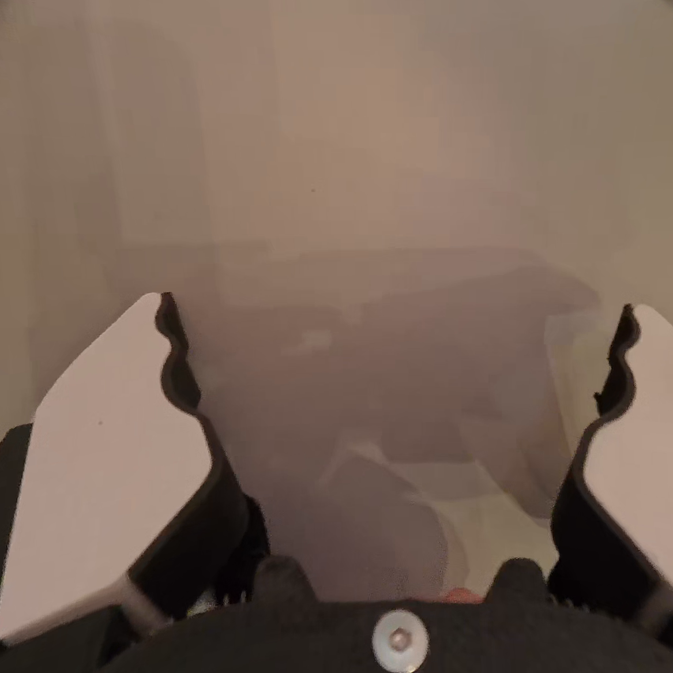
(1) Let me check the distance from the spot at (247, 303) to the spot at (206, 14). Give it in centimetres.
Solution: about 9.8cm
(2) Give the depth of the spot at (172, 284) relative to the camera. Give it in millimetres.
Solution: about 145mm
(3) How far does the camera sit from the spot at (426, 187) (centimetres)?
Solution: about 14.4cm
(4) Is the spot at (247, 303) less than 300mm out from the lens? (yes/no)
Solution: yes
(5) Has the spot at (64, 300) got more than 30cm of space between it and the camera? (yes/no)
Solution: no
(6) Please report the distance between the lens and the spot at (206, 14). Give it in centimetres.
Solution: about 15.6cm
